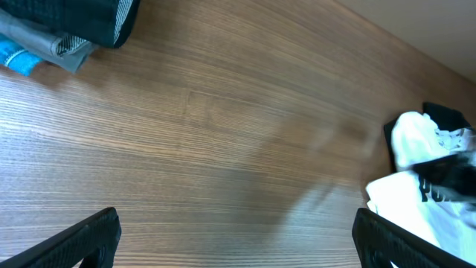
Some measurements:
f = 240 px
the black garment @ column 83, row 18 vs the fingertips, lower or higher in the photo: higher
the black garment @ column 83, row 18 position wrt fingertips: left 12.2 centimeters, up 7.2 centimeters, forward 14.0 centimeters
